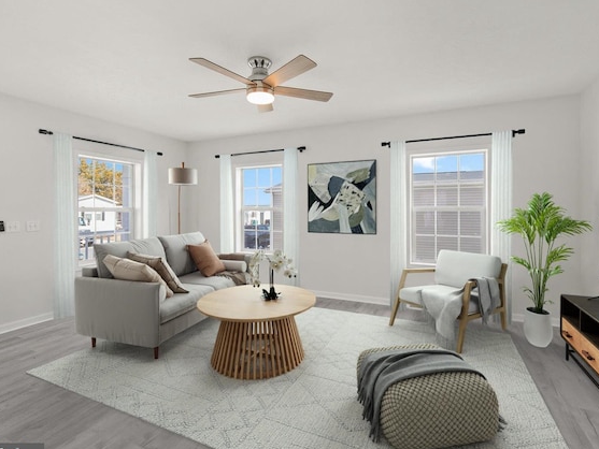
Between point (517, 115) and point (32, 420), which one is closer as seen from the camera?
point (32, 420)

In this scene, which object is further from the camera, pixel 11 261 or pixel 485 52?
pixel 11 261

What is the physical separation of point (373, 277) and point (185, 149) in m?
3.97

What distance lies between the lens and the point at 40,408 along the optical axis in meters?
2.23

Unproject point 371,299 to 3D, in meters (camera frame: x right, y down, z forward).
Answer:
(1.01, 1.04, 4.61)

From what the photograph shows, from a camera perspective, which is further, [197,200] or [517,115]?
[197,200]

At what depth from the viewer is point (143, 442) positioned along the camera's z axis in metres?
1.92

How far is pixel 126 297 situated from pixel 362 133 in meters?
3.50

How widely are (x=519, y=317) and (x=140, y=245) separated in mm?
4470

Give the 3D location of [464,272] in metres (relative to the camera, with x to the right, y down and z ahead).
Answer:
(1.81, 0.52, 3.60)

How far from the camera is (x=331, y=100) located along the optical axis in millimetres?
3717

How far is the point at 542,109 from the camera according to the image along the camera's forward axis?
3.65 meters

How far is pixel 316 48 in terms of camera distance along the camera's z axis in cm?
249

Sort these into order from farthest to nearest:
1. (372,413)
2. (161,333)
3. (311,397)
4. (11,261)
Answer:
(11,261) → (161,333) → (311,397) → (372,413)

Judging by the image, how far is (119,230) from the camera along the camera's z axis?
503cm

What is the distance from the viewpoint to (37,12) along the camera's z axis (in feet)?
6.70

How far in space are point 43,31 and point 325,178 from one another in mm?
3421

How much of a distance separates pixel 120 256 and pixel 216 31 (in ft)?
7.81

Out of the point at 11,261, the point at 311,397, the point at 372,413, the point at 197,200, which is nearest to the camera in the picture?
the point at 372,413

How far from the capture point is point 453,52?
8.38 feet

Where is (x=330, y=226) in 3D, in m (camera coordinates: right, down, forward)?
(0.46, 0.02, 4.82)

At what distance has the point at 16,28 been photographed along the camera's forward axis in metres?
2.23

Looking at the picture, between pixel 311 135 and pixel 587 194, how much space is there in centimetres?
339
